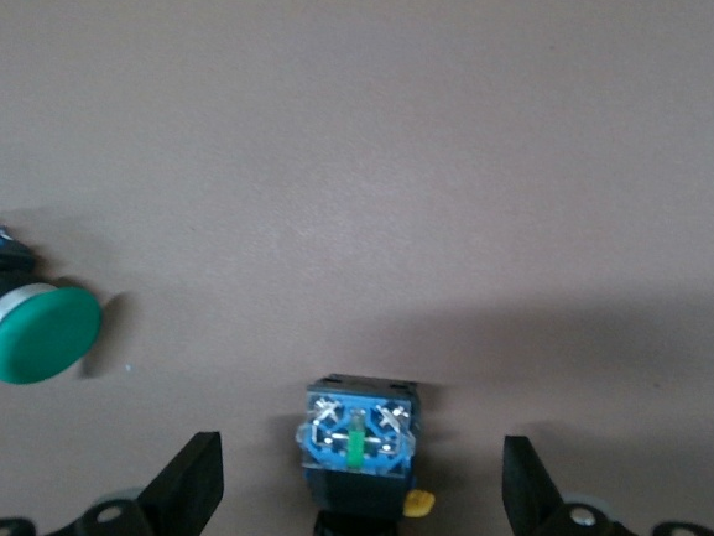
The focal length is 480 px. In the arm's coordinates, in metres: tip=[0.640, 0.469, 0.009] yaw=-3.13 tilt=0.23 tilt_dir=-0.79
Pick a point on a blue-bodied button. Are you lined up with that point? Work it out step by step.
Blue-bodied button: at (359, 437)
Spot straight below the gripper: (367, 446)
Offset right in the image ≈ 0.002 m
Offset up in the image ≈ 0.010 m
Image right, in the arm's axes = (cos(yaw), sin(yaw)) = (cos(-3.13), sin(-3.13)) = (-1.000, -0.012)
Image up, in the arm's axes = (-sin(yaw), cos(yaw)) = (0.012, -1.000)
Move = offset right × image right + offset up × image up = 0.002 × (-1.000, -0.012) + 0.010 × (0.012, -1.000) = (-0.002, -0.010) m
Goal = tip + move = (0.640, 0.469) + (-0.002, -0.010) = (0.638, 0.459) m
Distance to move = √((-0.002)² + (-0.010)²) = 0.010 m
Lined up (within 0.02 m)? 0.010 < 0.02, so yes
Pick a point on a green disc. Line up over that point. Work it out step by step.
Green disc: at (43, 332)
Spot straight below the gripper: (367, 446)
Offset right in the image ≈ -0.109 m
Offset up in the image ≈ 0.041 m
Image right, in the arm's axes = (cos(yaw), sin(yaw)) = (cos(-3.13), sin(-3.13)) = (-1.000, -0.012)
Image up, in the arm's axes = (-sin(yaw), cos(yaw)) = (0.012, -1.000)
Move = offset right × image right + offset up × image up = -0.109 × (-1.000, -0.012) + 0.041 × (0.012, -1.000) = (0.109, -0.040) m
Goal = tip + move = (0.640, 0.469) + (0.109, -0.040) = (0.749, 0.429) m
Distance to move = √(0.109² + (-0.040)²) = 0.116 m
Lined up before the move (within 0.02 m)? 0.116 ≥ 0.02, so no
